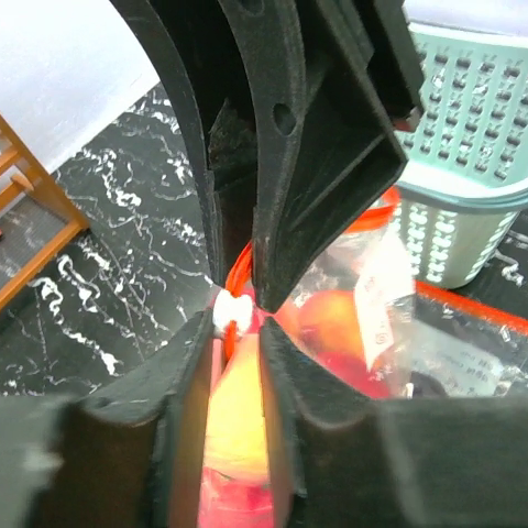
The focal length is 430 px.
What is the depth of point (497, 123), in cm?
43.5
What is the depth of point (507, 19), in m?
0.660
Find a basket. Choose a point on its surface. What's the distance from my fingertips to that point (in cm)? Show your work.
Where the fingertips would meet: at (234, 322), depth ≈ 14.9 cm
Basket: at (507, 129), depth ≈ 43.1 cm
Forward = object depth − fingertip depth = 43.1 − 14.9 = 28.2 cm
Right of the fingertips ≈ 27.3 cm
Down from the fingertips ≈ -15.8 cm
Total distance = √(forward² + right² + down²) = √(28.2² + 27.3² + (-15.8)²) = 42.3 cm
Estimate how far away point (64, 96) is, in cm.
70.4
